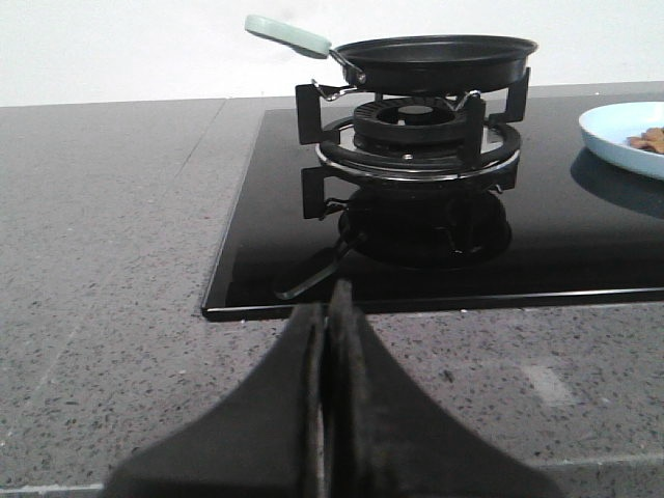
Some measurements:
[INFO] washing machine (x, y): No washing machine in this image
[INFO] farther item, pixel (255, 28) vs pixel (530, 300): pixel (255, 28)
[INFO] dist pixel (481, 82) to pixel (609, 177) (m): 0.12
[INFO] speckled grey table in frame: Yes
